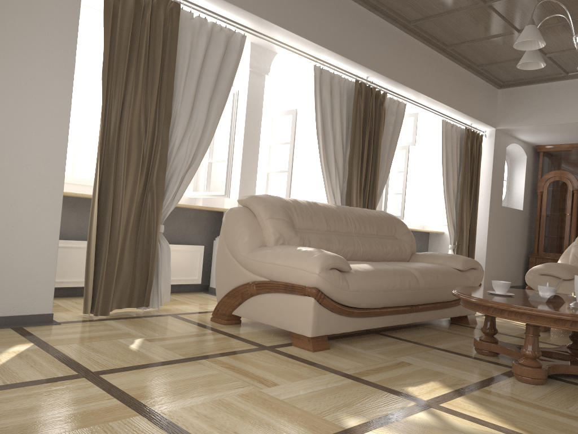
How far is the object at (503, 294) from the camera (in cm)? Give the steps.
Opposite edges: (487, 292), (514, 295)
Physical size ≈ 15.5 cm
Apparent size = √((514 - 487)² + (295 - 292)²) = 27 px
Focal length ≈ 500 px
Depth = focal length · physical size / apparent size = 500 · 15.5 / 27 = 287.0 cm
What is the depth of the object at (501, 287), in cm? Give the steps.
Opposite edges: (491, 283), (510, 283)
Physical size ≈ 11.1 cm
Apparent size = 510 - 491 = 19 px
Depth = focal length · physical size / apparent size = 500 · 11.1 / 19 = 292.1 cm
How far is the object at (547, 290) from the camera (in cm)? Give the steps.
Opposite edges: (529, 299), (562, 278)
Physical size ≈ 21.7 cm
Apparent size = √((562 - 529)² + (299 - 278)²) = 39 px
Depth = focal length · physical size / apparent size = 500 · 21.7 / 39 = 278.2 cm
